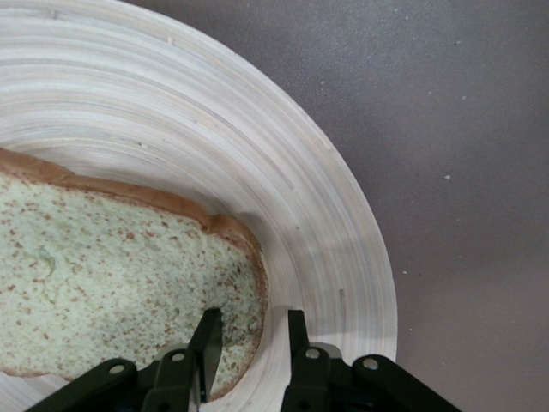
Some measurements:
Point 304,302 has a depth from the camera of 15.7 centimetres.
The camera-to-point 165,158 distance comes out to 14.9 centimetres.
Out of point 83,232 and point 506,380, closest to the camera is point 83,232.
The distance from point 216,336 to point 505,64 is 18.4 centimetres.
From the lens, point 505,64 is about 15.5 centimetres away.
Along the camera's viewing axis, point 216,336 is 14.9 centimetres out.
